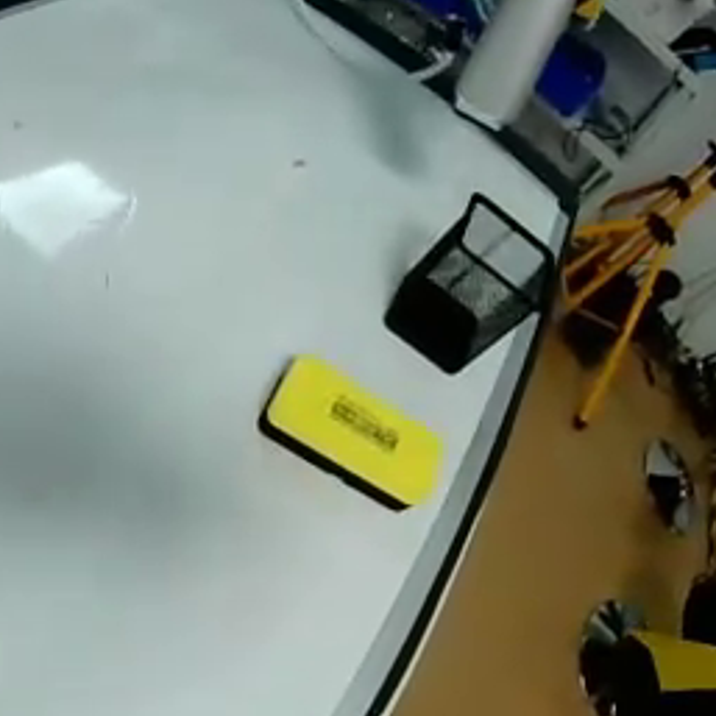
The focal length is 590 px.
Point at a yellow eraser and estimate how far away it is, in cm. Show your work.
Location: (321, 416)
Edges: (276, 387), (435, 480)
Size in the image = √((435 - 276)² + (480 - 387)²) = 184 px
Real size ≈ 11.2 cm
Distance = focal length × real size / size in the image = 590 × 11.2 / 184 = 35.9 cm
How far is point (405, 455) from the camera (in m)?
0.34
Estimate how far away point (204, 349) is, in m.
0.35
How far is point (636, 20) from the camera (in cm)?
126.8
